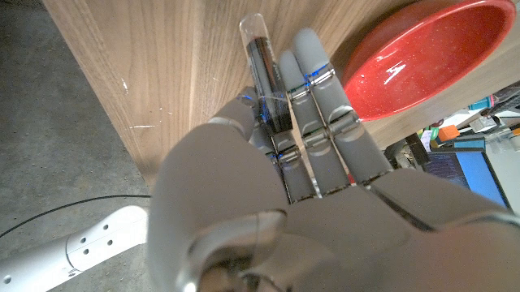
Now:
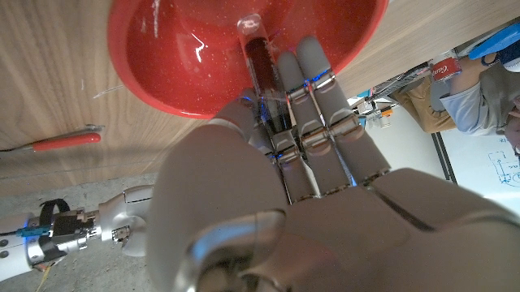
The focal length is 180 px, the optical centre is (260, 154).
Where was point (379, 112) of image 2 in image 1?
[509, 130]
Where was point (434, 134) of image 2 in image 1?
out of view
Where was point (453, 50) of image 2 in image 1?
out of view
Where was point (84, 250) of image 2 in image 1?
hidden
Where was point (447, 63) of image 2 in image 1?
out of view
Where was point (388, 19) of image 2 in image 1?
out of view
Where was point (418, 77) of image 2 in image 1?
out of view
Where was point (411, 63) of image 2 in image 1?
out of view
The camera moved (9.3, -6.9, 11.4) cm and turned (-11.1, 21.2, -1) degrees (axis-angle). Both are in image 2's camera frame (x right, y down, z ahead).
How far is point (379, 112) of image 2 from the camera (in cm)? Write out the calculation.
Same point in image 1: (509, 130)
Lens distortion: small
Without the rotation = (509, 130) rotated by (11.1, -21.2, 1) degrees = (382, 109)
Disparity in x = 382 - 379 = 3 px, too small to triangulate
Depth ≈ 158.2 cm
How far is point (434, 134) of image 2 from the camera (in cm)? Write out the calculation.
Same point in image 1: out of view, so can't triangulate
Depth ≈ 142.3 cm
